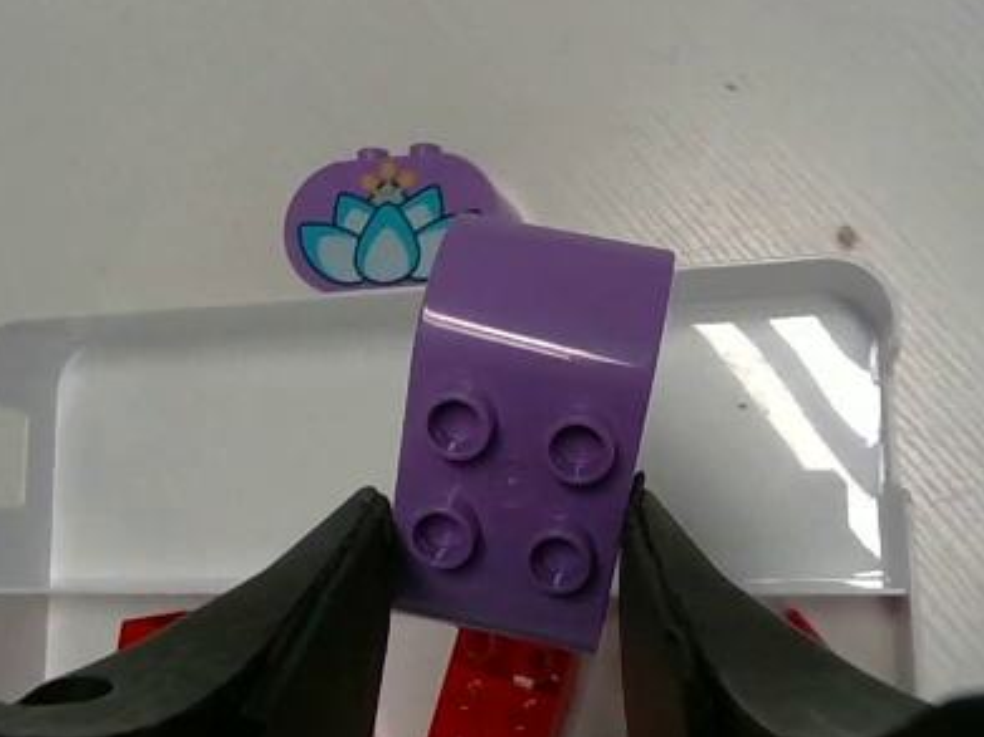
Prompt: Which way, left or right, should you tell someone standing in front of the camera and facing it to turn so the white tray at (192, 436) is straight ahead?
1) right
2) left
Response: 1

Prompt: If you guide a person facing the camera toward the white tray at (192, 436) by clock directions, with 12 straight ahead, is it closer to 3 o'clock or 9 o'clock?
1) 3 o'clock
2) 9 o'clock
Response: 1

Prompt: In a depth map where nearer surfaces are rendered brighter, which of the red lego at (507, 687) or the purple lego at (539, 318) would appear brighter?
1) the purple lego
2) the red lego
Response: 1

